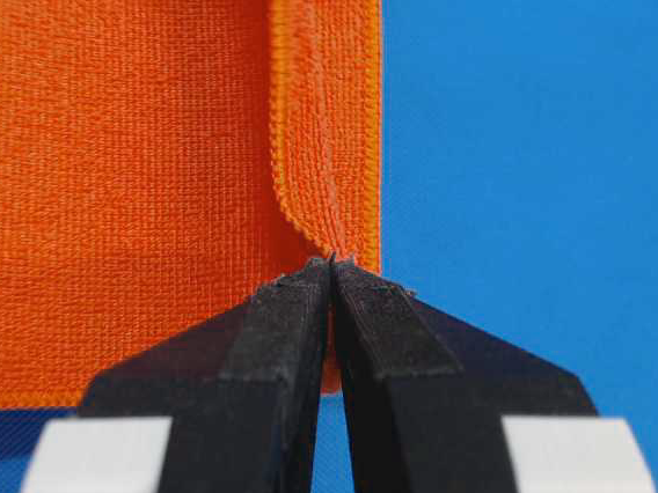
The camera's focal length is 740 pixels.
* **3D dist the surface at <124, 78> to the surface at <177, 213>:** 4 cm
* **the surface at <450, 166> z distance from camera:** 23 cm
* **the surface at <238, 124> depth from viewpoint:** 20 cm
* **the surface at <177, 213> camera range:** 20 cm
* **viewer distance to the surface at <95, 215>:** 19 cm
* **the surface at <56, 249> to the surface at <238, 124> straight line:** 6 cm
